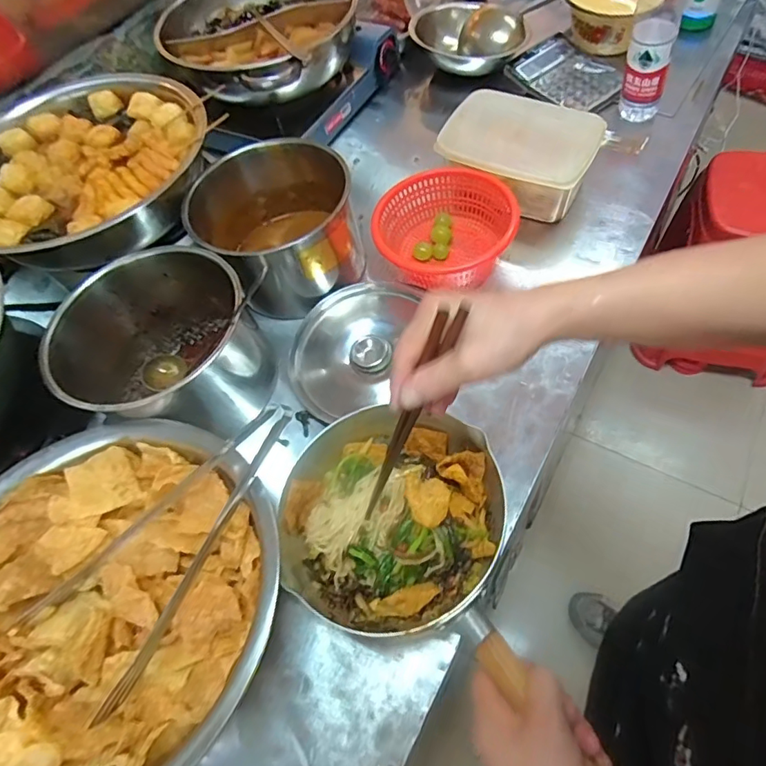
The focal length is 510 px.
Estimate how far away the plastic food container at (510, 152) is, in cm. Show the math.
Endpoints: (448, 117), (580, 186)
True span ≈ 20.9 cm
Apparent span = √((580 − 448)² + (186 − 117)²) = 149 px
Distance from the camera = focal length × true span ÷ apparent span = 510 × 20.9 ÷ 149 = 71.5 cm
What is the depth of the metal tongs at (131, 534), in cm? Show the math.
Endpoints: (14, 625), (276, 408)
True span ≈ 30.5 cm
Apparent span = √((276 − 14)² + (625 − 408)²) = 340 px
Distance from the camera = focal length × true span ÷ apparent span = 510 × 30.5 ÷ 340 = 45.8 cm
